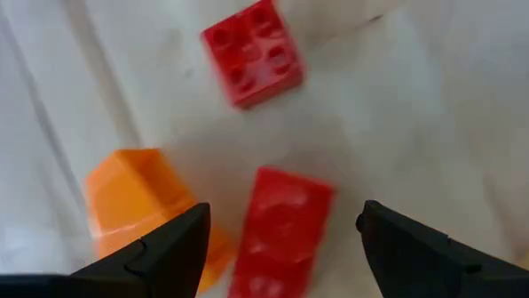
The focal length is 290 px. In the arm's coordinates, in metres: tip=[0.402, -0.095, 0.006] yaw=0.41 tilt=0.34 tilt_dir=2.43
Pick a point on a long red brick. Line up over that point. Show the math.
Long red brick: pixel (278, 245)
Going straight down, the gripper lands at: (284, 213)
Gap right in the picture ≈ -0.002 m
Gap up in the picture ≈ -0.007 m
Picture right, in the arm's axes = (cos(yaw), sin(yaw)) = (cos(0.41), sin(0.41)) = (0.917, 0.399)
Picture up, in the arm's axes = (-sin(yaw), cos(yaw)) = (-0.399, 0.917)
Move = gap right × picture right + gap up × picture up = -0.002 × (0.917, 0.399) + (-0.007) × (-0.399, 0.917) = (0.001, -0.007) m
Target = tip + move = (0.402, -0.095) + (0.001, -0.007) = (0.403, -0.102) m
Distance to move = √(0.001² + (-0.007)²) = 0.007 m
Lined up before moving (within 0.02 m)? 0.007 < 0.02, so yes
